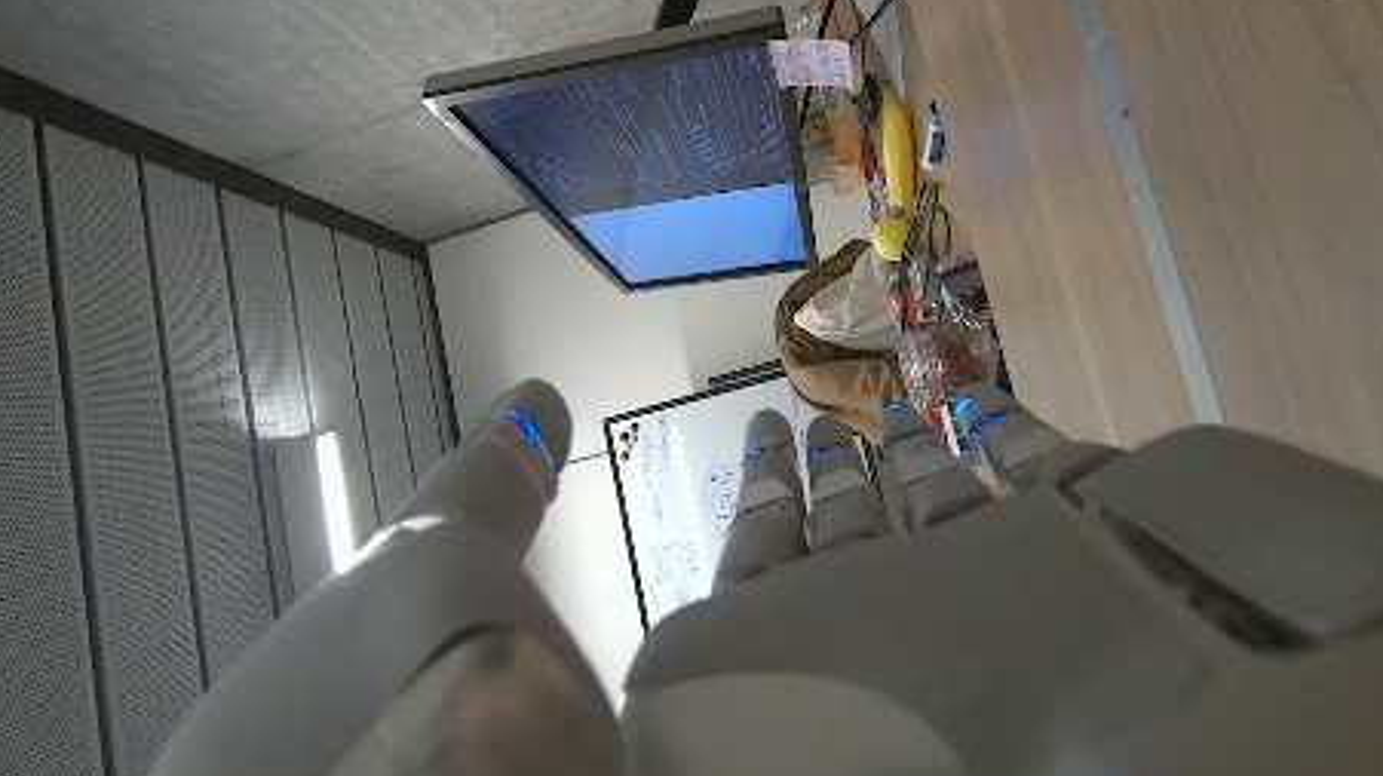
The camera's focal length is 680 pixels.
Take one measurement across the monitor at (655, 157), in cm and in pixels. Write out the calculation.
True size ~ 36.1 cm
Edge pixels: (511, 179), (799, 136)
Size in the image = sqrt((799 - 511)**2 + (179 - 136)**2) = 291 px
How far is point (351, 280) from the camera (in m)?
2.098
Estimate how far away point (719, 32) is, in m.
0.635
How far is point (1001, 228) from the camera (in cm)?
43.1
